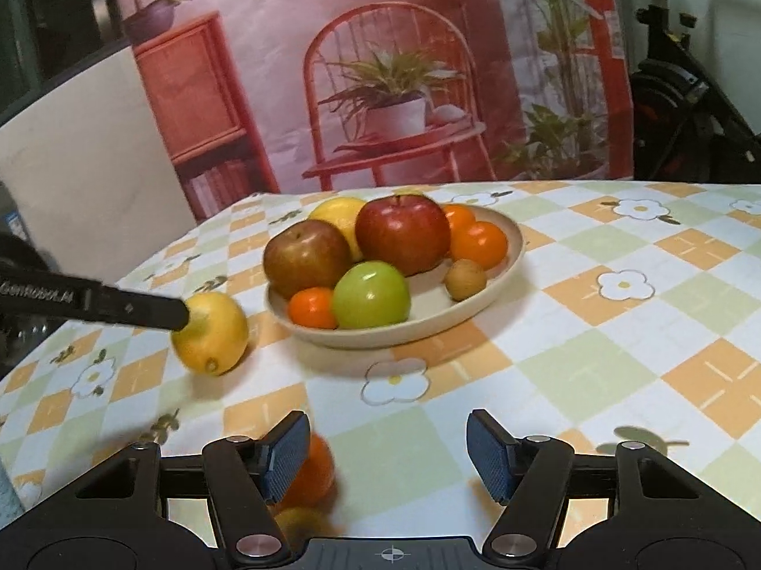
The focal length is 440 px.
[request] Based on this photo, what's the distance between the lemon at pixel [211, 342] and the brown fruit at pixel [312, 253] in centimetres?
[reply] 9.2 cm.
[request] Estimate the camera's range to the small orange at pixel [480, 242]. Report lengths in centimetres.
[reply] 29.6 cm.
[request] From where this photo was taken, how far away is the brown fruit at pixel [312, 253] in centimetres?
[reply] 29.7 cm.
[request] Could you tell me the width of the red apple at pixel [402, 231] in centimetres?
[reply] 6.6 cm.
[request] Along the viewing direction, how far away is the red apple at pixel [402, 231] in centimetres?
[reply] 29.5 cm.
